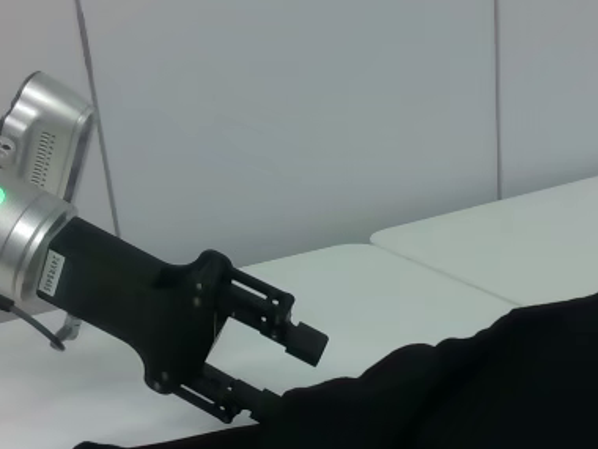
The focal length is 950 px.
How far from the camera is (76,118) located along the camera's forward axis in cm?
54.3

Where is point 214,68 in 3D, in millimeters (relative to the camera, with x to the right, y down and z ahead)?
(-74, -136, 845)

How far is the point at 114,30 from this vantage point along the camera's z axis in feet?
2.646

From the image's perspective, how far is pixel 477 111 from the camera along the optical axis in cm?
95.8

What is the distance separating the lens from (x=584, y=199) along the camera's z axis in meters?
0.933

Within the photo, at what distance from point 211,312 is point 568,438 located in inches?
7.62

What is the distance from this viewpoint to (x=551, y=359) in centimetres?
57.5

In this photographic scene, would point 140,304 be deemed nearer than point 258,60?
Yes

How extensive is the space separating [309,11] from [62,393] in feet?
1.394

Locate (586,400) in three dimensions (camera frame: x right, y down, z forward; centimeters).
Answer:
(15.8, 9.7, 52.2)

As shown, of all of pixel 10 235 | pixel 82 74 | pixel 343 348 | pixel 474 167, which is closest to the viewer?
pixel 10 235

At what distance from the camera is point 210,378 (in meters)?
0.494

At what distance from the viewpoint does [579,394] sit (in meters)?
0.529

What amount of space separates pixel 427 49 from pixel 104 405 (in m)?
0.499

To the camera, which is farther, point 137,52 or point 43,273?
point 137,52

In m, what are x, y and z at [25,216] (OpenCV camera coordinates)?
(-0.138, -0.004, 0.484)

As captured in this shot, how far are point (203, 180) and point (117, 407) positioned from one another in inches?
12.58

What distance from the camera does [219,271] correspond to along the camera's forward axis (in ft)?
1.575

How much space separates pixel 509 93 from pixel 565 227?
0.598 feet

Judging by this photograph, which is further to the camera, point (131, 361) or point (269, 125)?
point (269, 125)

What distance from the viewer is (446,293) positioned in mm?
718

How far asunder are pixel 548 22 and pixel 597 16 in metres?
0.059

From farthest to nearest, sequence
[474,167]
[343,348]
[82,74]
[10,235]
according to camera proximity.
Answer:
[474,167] > [82,74] > [343,348] > [10,235]
